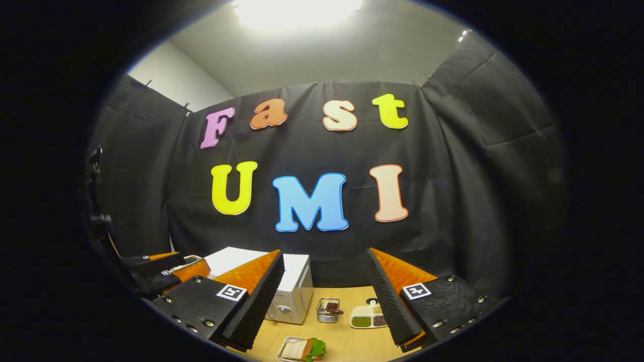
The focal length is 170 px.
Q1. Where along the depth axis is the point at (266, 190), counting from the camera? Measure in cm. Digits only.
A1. 71.9

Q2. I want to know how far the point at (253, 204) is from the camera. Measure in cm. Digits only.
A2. 70.9

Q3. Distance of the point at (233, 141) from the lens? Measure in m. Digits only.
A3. 0.771

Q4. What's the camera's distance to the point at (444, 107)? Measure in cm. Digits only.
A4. 61.4

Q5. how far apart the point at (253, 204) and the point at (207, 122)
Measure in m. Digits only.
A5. 0.756

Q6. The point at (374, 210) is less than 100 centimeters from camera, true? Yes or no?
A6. Yes.

